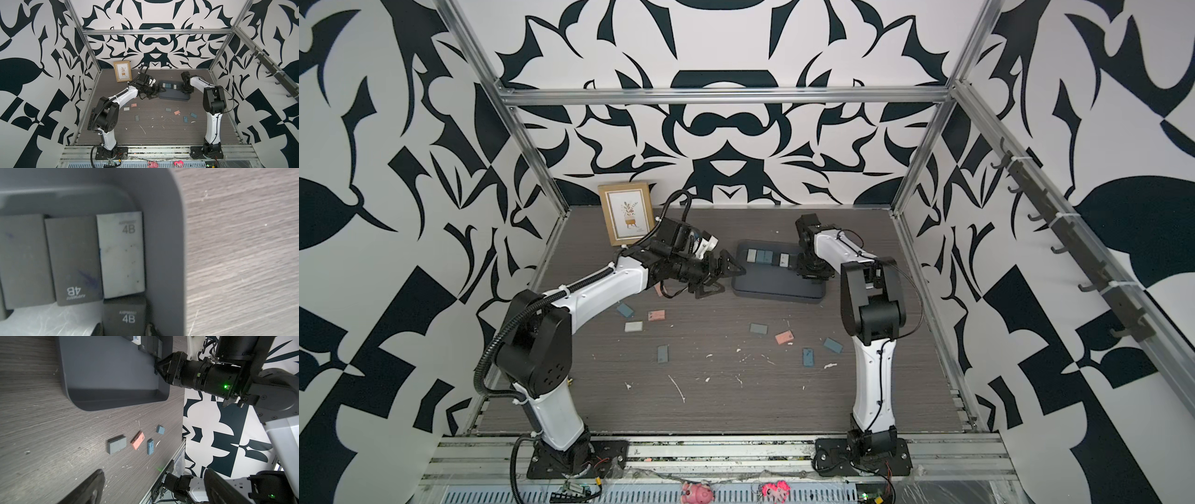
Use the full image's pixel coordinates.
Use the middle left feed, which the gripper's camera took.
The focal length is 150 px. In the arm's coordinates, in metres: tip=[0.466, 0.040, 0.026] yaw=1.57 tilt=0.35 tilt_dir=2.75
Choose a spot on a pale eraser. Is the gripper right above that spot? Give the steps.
Pale eraser: pixel (121, 251)
Going straight down, the gripper lands at: (129, 329)
Gap right in the picture ≈ -0.006 m
Gap up in the picture ≈ 0.047 m
Picture right, in the arm's axes = (cos(yaw), sin(yaw)) = (cos(1.57), sin(1.57)) = (0.001, 1.000)
Picture up, in the arm's axes = (-sin(yaw), cos(yaw)) = (-1.000, 0.001)
Move = gap right × picture right + gap up × picture up = -0.006 × (0.001, 1.000) + 0.047 × (-1.000, 0.001) = (-0.047, -0.006) m
Goal = tip + move = (0.466, 0.040) + (-0.047, -0.006) = (0.419, 0.034) m
Length of the move = √((-0.047)² + (-0.006)²) = 0.047 m
Lined up (within 0.02 m)? 0.047 ≥ 0.02, so no
